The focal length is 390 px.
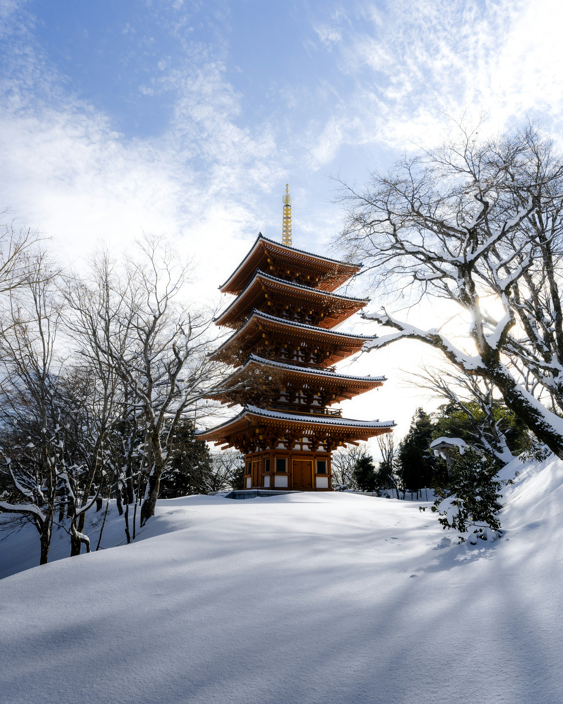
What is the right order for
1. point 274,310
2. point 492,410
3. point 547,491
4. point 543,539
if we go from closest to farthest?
point 543,539 → point 547,491 → point 492,410 → point 274,310

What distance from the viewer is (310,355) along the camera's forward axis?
810 inches

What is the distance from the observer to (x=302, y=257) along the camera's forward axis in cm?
2084

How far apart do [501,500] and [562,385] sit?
3116 mm

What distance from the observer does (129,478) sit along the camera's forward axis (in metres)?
14.5

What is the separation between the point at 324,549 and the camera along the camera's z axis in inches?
222

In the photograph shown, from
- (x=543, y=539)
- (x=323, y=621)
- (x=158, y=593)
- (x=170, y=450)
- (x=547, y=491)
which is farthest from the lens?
(x=170, y=450)

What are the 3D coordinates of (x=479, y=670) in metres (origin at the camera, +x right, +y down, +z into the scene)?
(1.27, 2.04, 2.48)

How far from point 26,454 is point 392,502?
1271 cm

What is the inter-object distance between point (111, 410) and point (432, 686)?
282 inches

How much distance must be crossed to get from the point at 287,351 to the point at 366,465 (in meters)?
20.1

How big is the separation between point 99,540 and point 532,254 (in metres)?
10.3

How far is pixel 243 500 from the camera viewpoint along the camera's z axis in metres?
14.8

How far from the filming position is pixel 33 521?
1124cm

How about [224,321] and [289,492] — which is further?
[224,321]

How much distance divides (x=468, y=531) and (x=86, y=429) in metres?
11.4

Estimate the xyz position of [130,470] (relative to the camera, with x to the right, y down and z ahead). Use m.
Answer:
(-6.42, 5.02, 16.45)

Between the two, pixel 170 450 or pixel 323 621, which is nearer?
pixel 323 621

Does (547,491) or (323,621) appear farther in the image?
(547,491)

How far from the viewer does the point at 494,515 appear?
292 inches

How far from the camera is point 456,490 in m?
6.58

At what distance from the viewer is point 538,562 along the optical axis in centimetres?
418

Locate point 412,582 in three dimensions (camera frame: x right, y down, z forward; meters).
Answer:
(1.42, 2.50, 4.21)
